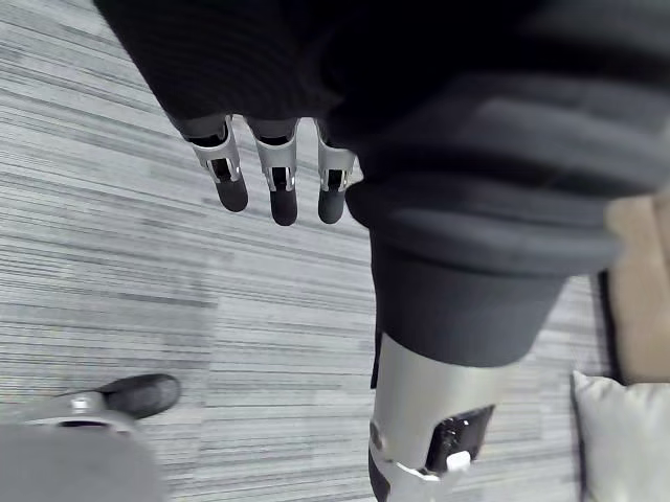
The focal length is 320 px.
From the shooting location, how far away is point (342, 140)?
66mm

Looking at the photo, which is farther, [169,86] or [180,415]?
[180,415]

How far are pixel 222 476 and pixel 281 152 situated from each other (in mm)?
612

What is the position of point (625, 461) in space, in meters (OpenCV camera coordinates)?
(0.782, 0.559, 0.870)

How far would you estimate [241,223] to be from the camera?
63.3 centimetres

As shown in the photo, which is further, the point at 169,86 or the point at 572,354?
the point at 572,354

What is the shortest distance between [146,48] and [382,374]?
0.084 meters

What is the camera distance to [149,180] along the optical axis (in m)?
0.575

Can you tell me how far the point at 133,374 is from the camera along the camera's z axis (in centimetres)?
51.8

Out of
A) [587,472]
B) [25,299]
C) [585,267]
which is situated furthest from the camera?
[587,472]

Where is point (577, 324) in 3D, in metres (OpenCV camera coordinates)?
(0.834, 0.229, 1.135)

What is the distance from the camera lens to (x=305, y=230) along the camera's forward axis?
698 millimetres

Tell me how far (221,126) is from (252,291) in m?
0.544

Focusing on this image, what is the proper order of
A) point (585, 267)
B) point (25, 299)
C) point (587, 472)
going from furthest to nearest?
point (587, 472) → point (25, 299) → point (585, 267)

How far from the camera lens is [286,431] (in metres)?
0.606

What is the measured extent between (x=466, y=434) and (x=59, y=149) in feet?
2.333

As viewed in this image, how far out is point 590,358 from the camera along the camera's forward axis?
112.6 cm

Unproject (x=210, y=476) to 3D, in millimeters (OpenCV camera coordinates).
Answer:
(-227, 368, 541)

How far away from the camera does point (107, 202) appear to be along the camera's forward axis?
0.542 m

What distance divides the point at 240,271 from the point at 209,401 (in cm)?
23.6

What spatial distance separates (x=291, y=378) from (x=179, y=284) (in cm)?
27.3

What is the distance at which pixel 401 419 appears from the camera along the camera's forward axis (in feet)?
0.221
